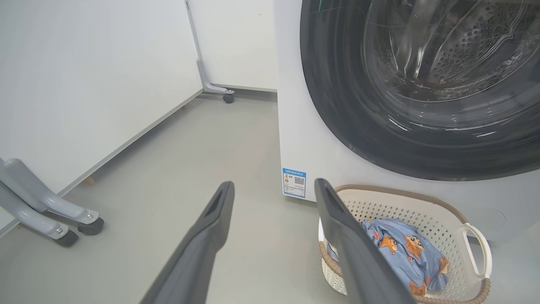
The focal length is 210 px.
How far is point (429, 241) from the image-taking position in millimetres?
474

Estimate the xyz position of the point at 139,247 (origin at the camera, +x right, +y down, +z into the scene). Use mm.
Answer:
(-357, 235, 553)

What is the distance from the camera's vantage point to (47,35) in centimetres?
52.5

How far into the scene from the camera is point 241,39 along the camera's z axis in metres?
0.995

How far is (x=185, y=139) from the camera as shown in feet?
3.095

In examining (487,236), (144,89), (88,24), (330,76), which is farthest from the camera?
(144,89)

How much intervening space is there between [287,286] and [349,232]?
468 millimetres

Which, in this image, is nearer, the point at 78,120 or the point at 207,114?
the point at 78,120

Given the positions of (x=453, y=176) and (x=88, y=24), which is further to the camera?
(x=88, y=24)

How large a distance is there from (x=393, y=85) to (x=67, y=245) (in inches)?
35.13

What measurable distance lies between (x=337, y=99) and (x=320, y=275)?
391mm

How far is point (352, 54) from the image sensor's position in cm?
32.7

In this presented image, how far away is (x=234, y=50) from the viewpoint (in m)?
1.045

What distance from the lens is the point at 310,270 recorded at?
0.487 meters

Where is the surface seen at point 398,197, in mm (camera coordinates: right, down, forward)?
(290, 82, 467)

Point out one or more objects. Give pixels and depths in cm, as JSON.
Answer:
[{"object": "clothes", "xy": [401, 245], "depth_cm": 43.0}, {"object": "door", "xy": [350, 106], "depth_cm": 36.6}, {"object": "basket", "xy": [422, 202], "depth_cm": 45.1}, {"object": "white panel", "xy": [84, 84], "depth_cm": 64.3}]

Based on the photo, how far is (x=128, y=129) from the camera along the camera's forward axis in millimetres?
827

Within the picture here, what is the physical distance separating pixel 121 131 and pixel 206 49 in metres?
0.611
